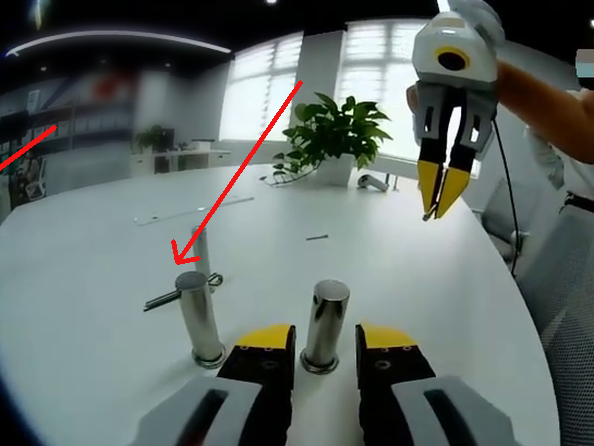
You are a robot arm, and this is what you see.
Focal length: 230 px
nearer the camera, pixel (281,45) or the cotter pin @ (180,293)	The cotter pin @ (180,293).
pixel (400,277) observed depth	10.0 inches.
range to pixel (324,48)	94.8 inches.
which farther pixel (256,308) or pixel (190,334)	Pixel (256,308).
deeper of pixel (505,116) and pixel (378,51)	Pixel (378,51).
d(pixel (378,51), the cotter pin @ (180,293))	117.4 inches.
